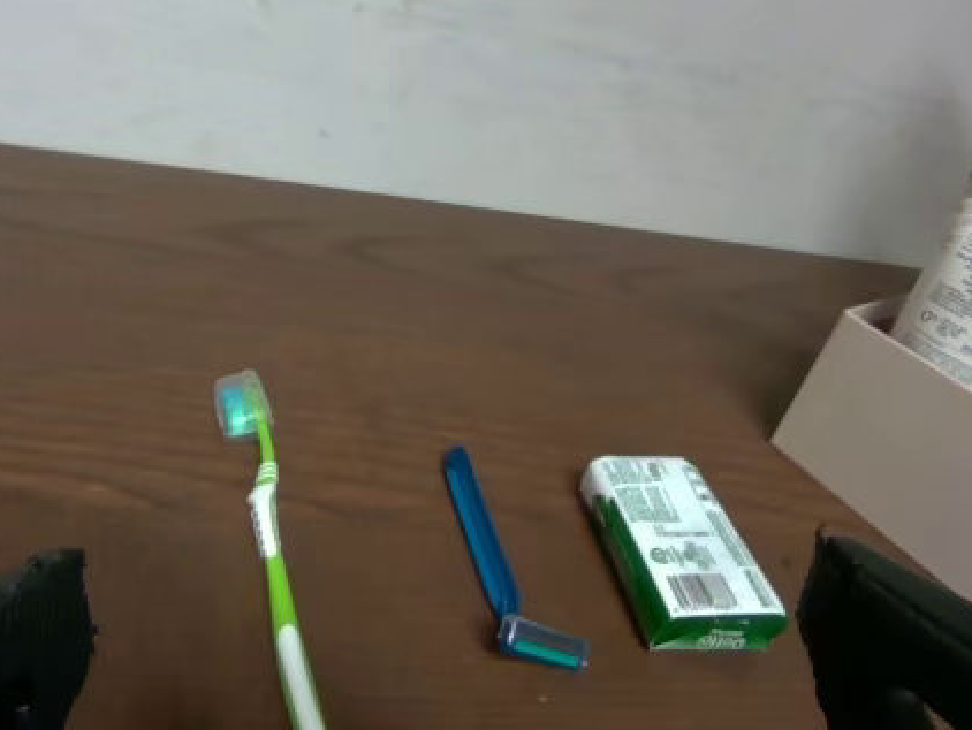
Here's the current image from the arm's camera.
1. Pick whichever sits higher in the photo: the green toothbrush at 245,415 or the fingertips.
the green toothbrush at 245,415
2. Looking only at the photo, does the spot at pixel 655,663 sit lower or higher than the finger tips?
lower
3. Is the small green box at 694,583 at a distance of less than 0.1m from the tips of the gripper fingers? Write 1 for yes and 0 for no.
0
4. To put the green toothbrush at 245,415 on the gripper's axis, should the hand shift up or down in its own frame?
down
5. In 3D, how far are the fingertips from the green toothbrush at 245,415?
roughly 0.262m
